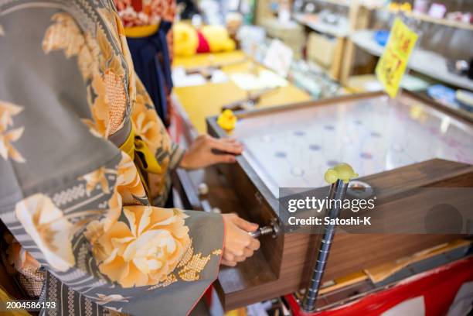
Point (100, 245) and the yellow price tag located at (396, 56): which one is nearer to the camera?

point (100, 245)

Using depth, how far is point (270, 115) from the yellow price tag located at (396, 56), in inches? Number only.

19.3

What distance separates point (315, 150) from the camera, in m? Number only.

1.419

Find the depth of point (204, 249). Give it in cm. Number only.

107.8

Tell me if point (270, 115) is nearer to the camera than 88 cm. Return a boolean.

false

